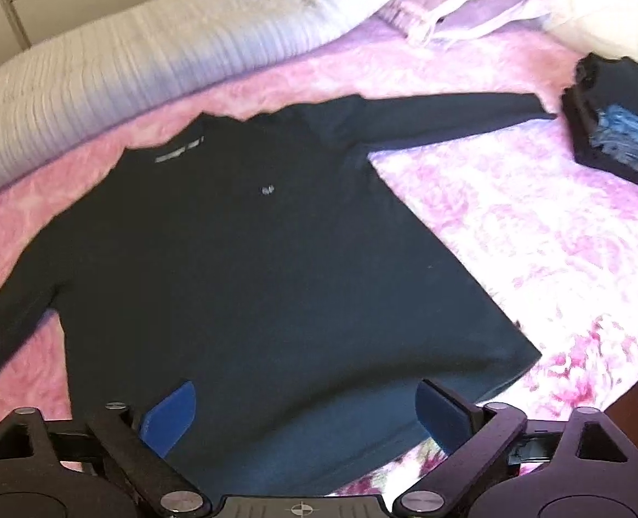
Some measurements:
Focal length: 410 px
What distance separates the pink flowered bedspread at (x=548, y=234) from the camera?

470 millimeters

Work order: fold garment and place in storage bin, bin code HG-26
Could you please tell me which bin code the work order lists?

The work order lists bin code HG-26.

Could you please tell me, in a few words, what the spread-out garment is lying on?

A pink floral bed cover

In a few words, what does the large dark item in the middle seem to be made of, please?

Soft knit fabric

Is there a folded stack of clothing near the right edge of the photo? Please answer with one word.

Yes

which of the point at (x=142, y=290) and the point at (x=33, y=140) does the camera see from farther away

the point at (x=33, y=140)

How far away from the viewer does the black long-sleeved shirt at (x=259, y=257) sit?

487 millimeters

